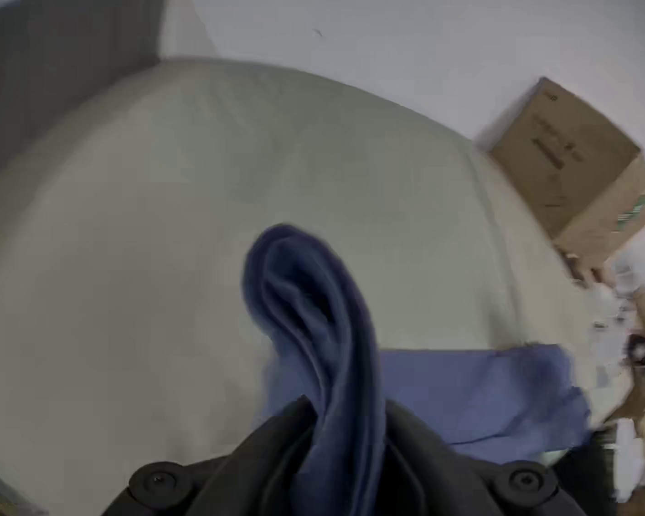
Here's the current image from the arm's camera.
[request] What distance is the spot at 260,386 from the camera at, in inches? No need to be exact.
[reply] 8 inches.
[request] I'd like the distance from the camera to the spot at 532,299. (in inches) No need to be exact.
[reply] 17 inches.
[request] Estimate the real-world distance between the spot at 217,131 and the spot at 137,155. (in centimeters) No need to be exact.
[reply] 14 centimeters.
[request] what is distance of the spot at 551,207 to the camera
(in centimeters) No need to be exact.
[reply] 67 centimeters.
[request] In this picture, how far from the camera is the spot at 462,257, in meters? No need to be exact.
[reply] 0.40 meters.
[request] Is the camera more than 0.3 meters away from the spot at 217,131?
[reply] Yes.
